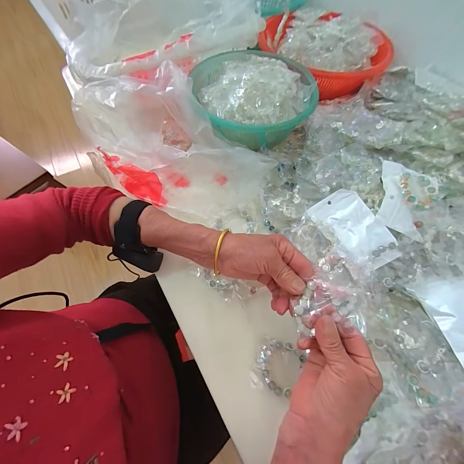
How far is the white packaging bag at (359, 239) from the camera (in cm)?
32.0
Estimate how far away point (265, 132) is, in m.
0.361
